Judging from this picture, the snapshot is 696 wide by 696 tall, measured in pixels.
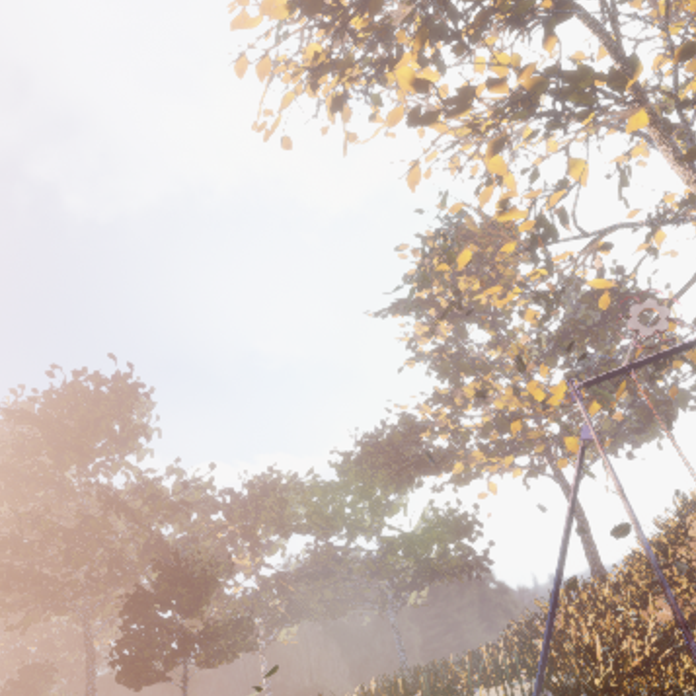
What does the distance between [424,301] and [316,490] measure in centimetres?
1694

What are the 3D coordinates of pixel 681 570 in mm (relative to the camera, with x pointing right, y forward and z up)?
(8521, 16056, -5720)

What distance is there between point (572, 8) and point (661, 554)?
19835 millimetres

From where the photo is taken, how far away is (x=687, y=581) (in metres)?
21.7

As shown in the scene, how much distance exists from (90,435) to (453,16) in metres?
39.0

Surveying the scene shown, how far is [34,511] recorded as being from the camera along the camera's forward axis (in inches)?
1849

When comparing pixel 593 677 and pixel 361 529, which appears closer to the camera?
pixel 593 677

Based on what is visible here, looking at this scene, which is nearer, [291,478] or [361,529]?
[361,529]

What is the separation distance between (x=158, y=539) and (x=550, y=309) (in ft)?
99.0

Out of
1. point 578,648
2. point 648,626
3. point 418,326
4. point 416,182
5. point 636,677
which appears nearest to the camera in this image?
point 636,677

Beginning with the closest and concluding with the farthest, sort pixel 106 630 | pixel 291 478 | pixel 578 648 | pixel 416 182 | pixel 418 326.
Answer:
1. pixel 578 648
2. pixel 416 182
3. pixel 418 326
4. pixel 291 478
5. pixel 106 630

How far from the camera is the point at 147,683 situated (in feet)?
96.4

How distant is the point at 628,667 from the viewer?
17.0 m

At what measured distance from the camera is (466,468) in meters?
45.3

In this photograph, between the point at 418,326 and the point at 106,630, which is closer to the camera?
the point at 418,326

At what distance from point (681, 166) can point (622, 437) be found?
26188 mm

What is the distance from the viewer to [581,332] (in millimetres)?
42716

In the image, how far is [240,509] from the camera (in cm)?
5424

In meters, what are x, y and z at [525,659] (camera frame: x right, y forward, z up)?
(5.74, 20.17, -10.15)

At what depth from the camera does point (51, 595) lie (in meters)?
36.6

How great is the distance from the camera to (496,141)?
2336 cm

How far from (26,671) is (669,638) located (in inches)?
1797

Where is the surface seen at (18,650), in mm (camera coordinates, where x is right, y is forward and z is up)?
(-29137, 53989, -26771)
